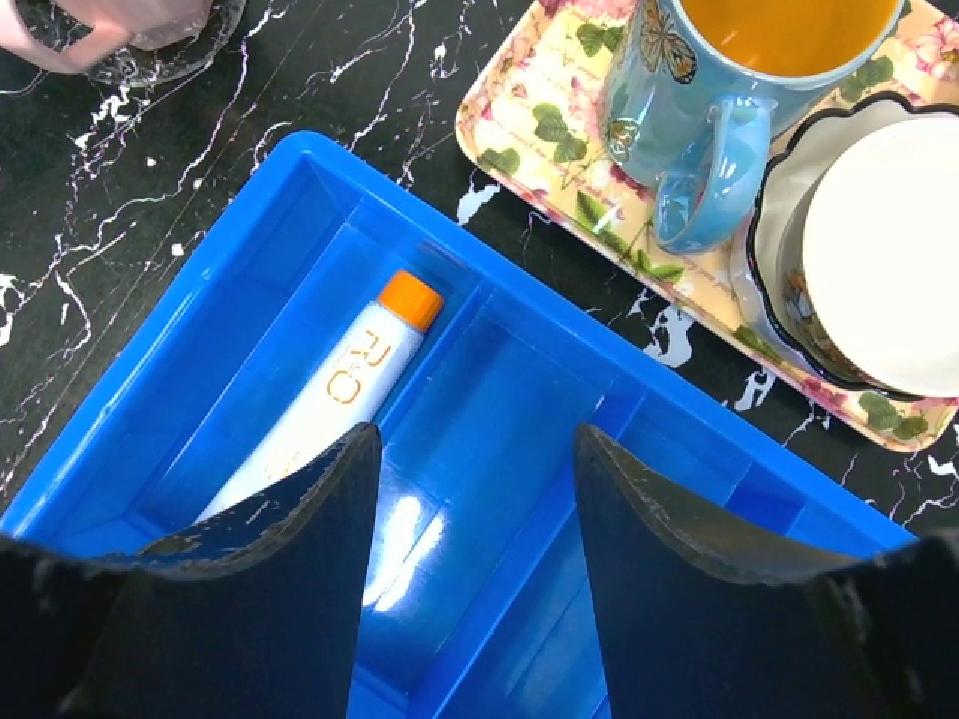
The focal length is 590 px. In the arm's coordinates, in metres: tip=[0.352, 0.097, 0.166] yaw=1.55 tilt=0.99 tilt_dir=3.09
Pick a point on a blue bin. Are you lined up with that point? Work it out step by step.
Blue bin: at (477, 628)
Going straight down, the gripper lands at: (469, 439)
Offset right in the picture ≈ 0.003 m
Offset up in the picture ≈ -0.082 m
Picture right, in the arm's axes = (cos(yaw), sin(yaw)) = (cos(1.55), sin(1.55)) = (0.021, 1.000)
Picture up, in the arm's axes = (-sin(yaw), cos(yaw)) = (-1.000, 0.021)
Move = offset right × picture right + offset up × picture up = 0.003 × (0.021, 1.000) + (-0.082) × (-1.000, 0.021) = (0.082, 0.001) m
Goal = tip + move = (0.352, 0.097) + (0.082, 0.001) = (0.434, 0.098) m
Distance to move = √(0.082² + 0.001²) = 0.082 m
Lined up (within 0.02 m)? 0.082 ≥ 0.02, so no
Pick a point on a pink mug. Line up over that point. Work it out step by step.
Pink mug: at (144, 23)
Going straight down, the gripper lands at: (469, 439)
Offset right in the picture ≈ -0.151 m
Offset up in the picture ≈ 0.193 m
Picture right, in the arm's axes = (cos(yaw), sin(yaw)) = (cos(1.55), sin(1.55)) = (0.021, 1.000)
Picture up, in the arm's axes = (-sin(yaw), cos(yaw)) = (-1.000, 0.021)
Move = offset right × picture right + offset up × picture up = -0.151 × (0.021, 1.000) + 0.193 × (-1.000, 0.021) = (-0.196, -0.147) m
Goal = tip + move = (0.352, 0.097) + (-0.196, -0.147) = (0.156, -0.050) m
Distance to move = √((-0.196)² + (-0.147)²) = 0.245 m
Lined up to begin with (within 0.02 m)? 0.245 ≥ 0.02, so no
